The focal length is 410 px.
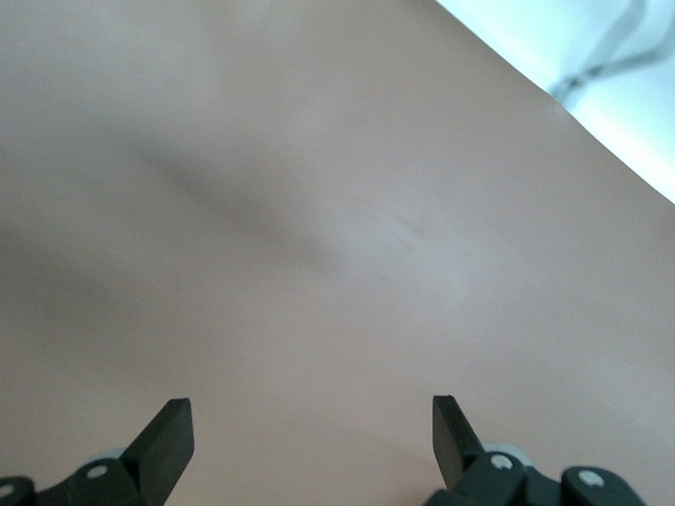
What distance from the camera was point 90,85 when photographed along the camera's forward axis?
42.7 cm

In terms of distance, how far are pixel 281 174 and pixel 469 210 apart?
0.219 metres

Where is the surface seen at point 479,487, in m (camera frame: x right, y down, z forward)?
(0.032, 0.054, 0.094)

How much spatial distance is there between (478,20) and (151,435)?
19.41 inches

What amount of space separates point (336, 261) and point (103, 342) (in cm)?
28.5

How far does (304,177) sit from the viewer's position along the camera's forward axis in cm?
45.4

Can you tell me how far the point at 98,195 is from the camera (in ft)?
1.456

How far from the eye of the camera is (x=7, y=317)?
0.457m

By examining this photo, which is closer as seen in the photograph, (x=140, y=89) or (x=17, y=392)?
(x=140, y=89)

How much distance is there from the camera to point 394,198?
1.520 feet

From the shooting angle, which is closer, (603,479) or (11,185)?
(603,479)

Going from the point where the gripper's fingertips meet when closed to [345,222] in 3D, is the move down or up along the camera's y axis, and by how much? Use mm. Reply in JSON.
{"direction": "up", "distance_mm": 96}

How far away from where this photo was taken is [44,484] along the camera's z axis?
1.593 feet

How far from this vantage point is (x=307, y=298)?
475 millimetres

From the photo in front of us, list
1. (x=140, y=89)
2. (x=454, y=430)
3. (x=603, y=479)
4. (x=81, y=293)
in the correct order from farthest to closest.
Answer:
(x=81, y=293) → (x=140, y=89) → (x=454, y=430) → (x=603, y=479)

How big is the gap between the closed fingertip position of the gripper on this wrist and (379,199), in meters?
0.327

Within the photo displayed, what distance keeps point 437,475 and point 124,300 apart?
440 millimetres

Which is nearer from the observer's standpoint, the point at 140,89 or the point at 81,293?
the point at 140,89

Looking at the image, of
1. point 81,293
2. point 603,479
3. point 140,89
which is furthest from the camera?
point 81,293

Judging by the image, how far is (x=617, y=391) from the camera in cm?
51.7

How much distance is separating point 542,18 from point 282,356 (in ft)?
1.576

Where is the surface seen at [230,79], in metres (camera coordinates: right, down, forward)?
(-0.117, -0.187, 0.434)

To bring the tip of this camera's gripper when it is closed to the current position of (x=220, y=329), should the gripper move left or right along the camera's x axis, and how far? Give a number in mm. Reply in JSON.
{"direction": "left", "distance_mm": 128}

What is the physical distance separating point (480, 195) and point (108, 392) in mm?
492

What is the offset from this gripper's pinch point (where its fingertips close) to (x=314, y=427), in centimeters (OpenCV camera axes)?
(-2.0, 15.2, 33.6)

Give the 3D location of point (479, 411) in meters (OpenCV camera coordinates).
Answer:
(0.175, 0.197, 0.509)

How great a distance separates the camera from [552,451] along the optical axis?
1.720ft
